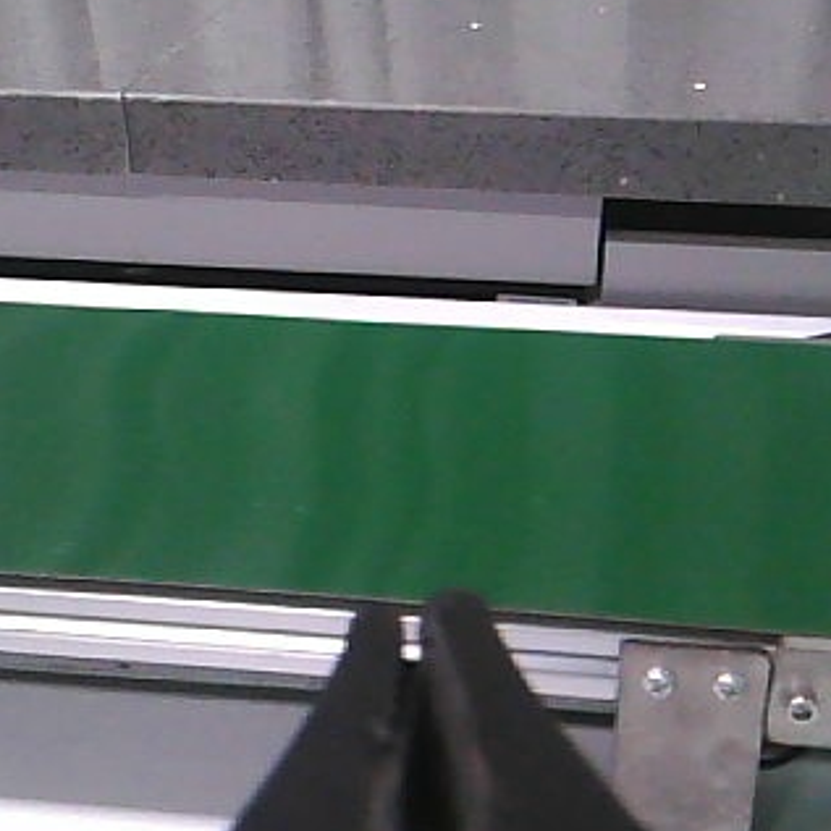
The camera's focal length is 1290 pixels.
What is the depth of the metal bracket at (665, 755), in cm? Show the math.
True size ~ 3.3 cm
Edges: (615, 752), (758, 763)
Apparent size = sqrt((758 - 615)**2 + (763 - 752)**2) = 143 px
Depth = focal length * true size / apparent size = 1290 * 3.3 / 143 = 29.8 cm
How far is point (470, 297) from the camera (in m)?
0.642
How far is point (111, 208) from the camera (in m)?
0.632
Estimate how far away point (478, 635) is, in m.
0.104
